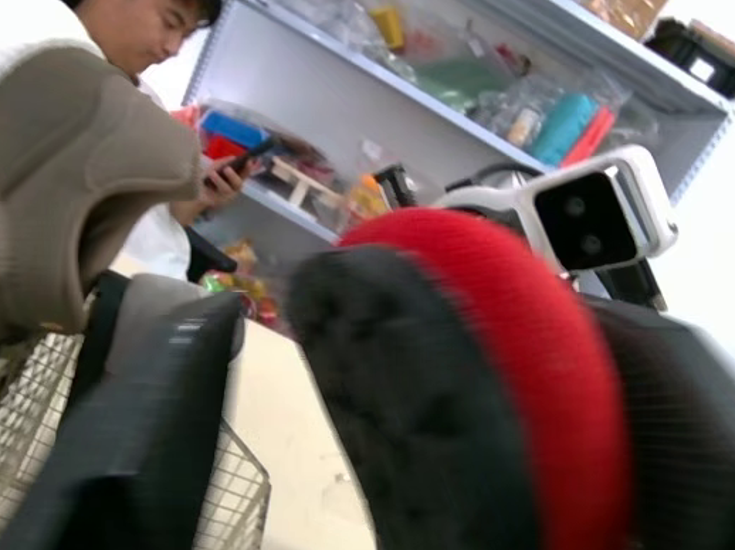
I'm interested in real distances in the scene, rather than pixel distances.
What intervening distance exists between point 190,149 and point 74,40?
0.180ft

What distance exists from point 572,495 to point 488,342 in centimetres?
2.0

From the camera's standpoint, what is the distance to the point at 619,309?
83 mm

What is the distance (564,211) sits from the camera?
0.24 meters

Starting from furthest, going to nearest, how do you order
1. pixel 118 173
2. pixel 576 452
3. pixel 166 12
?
pixel 166 12
pixel 118 173
pixel 576 452

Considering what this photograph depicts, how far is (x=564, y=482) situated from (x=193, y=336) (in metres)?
0.05

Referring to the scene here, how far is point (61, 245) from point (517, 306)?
177 millimetres

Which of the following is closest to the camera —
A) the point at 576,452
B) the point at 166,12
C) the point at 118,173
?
the point at 576,452

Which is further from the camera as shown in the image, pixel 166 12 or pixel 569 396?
pixel 166 12

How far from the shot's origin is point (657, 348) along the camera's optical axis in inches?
2.87

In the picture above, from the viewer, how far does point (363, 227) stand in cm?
9.9

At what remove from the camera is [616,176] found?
22.3cm

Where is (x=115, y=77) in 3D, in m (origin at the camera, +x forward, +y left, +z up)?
(0.204, 0.094, 0.074)

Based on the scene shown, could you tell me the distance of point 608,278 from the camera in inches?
9.77

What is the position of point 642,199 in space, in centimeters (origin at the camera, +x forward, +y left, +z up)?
(22.0, -10.7, 3.0)

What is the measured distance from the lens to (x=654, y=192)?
8.71 inches

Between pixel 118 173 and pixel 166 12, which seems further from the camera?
pixel 166 12

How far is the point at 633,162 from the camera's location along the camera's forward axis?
0.716ft

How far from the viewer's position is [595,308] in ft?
0.28

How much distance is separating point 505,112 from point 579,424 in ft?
5.18

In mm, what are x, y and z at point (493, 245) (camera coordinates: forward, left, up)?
(77, -17, 4)

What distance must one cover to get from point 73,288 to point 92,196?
0.116 ft

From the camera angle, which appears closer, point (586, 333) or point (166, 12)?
point (586, 333)
